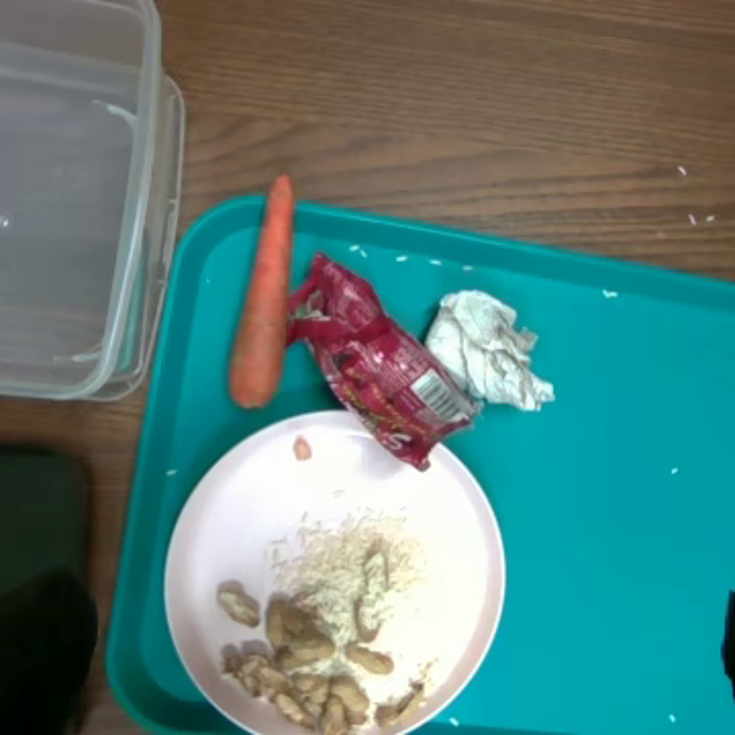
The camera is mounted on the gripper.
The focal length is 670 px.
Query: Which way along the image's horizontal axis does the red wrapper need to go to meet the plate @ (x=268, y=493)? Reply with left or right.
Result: left
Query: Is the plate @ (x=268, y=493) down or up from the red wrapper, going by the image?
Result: down
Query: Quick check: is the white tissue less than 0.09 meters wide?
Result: yes
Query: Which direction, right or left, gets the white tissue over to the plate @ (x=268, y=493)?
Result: left
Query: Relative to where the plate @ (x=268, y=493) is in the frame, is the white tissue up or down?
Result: up
